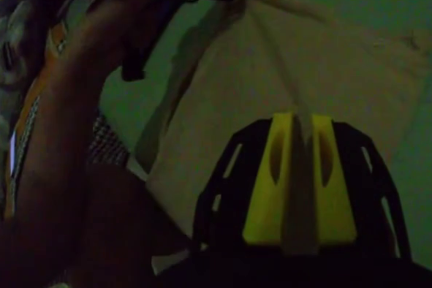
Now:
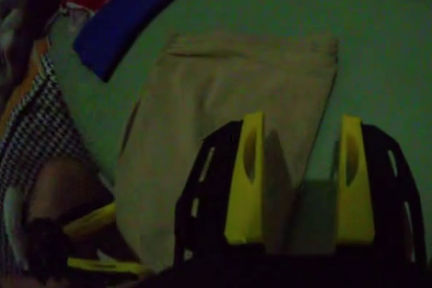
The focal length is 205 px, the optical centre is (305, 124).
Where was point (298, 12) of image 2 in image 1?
out of view
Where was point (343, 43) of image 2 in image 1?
[422, 34]
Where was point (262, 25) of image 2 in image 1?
[329, 4]
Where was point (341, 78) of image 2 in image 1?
[425, 76]
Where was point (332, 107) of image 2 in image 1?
[418, 109]
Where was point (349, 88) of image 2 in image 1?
out of view
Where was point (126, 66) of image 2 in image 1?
[163, 50]
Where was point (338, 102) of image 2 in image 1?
[423, 104]
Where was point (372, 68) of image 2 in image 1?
out of view
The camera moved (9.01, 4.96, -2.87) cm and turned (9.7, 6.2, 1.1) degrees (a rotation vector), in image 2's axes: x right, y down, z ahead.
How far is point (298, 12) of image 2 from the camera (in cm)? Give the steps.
Match in image 1: out of view, so can't triangulate
Depth by eye: about 40.6 cm
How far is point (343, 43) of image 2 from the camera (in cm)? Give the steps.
Match in image 1: (422, 34)
Lens distortion: too large to triangulate
Depth by eye: about 36.4 cm
